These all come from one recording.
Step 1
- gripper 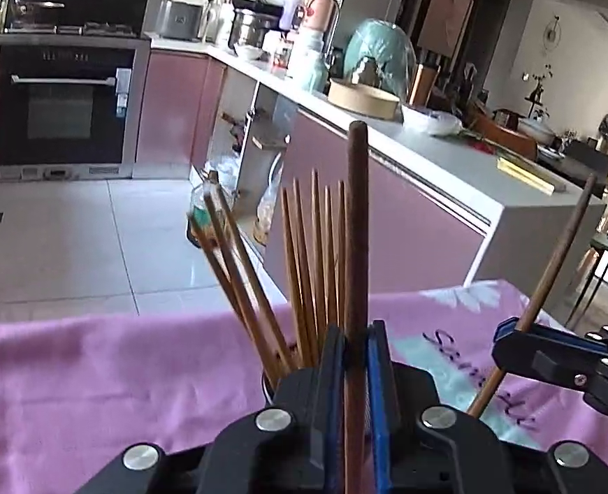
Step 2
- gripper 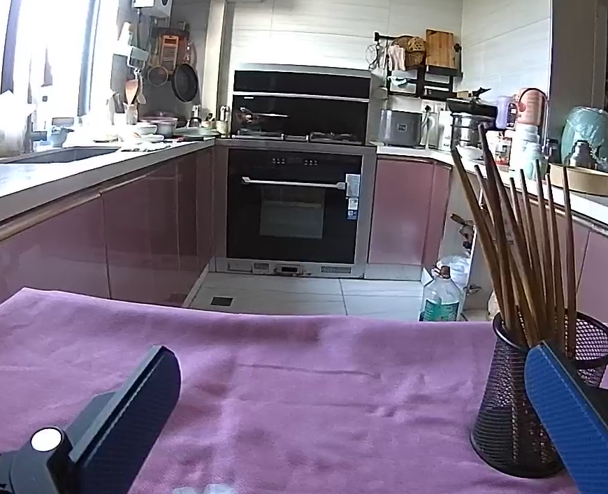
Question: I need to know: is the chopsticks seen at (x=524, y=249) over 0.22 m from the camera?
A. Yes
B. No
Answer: A

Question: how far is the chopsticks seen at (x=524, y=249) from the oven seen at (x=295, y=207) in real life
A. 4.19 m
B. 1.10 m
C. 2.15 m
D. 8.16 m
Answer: C

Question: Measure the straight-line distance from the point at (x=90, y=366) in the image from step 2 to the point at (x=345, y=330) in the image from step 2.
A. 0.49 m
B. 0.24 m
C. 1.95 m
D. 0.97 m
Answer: B

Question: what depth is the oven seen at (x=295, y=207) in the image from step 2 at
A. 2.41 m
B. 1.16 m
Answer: A

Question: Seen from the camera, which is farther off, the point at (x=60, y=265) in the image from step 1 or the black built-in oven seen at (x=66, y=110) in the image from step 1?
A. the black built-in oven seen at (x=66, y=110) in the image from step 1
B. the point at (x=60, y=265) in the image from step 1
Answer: A

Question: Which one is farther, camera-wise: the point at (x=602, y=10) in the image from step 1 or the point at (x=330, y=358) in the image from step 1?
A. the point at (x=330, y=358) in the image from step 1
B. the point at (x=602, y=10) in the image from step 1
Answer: B

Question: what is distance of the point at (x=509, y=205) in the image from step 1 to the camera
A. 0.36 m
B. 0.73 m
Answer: B

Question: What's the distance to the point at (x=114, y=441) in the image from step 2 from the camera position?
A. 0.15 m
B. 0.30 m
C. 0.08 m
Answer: C

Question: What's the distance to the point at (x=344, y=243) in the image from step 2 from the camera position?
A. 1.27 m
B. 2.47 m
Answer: B

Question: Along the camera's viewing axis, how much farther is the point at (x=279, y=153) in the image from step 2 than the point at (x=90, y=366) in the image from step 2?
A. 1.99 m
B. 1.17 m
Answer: A

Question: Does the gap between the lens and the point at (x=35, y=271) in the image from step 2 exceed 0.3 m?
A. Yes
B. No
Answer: A

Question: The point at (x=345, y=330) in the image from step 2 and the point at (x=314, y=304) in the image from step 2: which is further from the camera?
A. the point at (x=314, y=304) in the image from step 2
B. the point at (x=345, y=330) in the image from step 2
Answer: A

